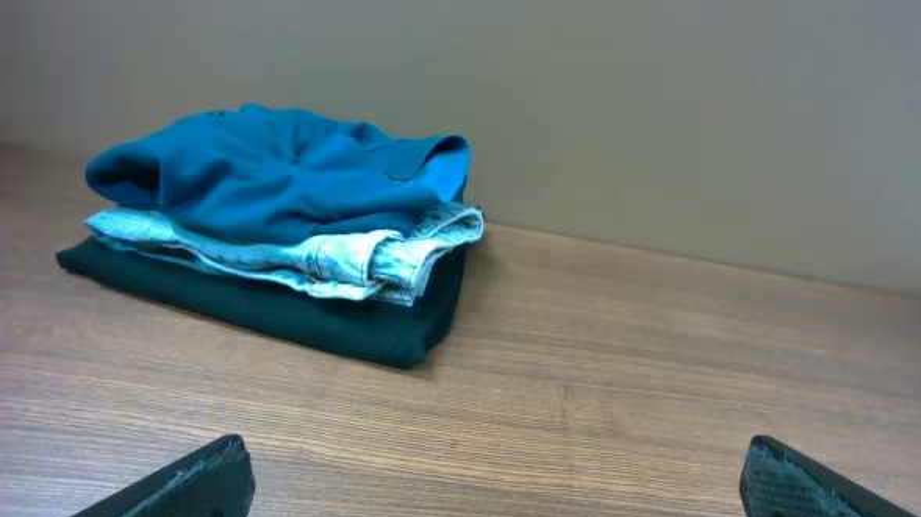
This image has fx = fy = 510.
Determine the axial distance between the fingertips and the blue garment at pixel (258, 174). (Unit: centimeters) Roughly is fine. About 31 cm along the axis.
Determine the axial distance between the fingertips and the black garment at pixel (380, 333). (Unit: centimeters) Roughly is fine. About 24 cm along the axis.
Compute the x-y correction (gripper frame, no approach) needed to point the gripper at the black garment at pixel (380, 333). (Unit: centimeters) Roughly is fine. Go 9 cm to the left and 12 cm down.
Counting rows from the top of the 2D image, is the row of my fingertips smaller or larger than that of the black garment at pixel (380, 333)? The row number is larger for the fingertips.
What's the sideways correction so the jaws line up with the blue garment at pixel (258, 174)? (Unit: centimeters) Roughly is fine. Maybe 19 cm to the left.
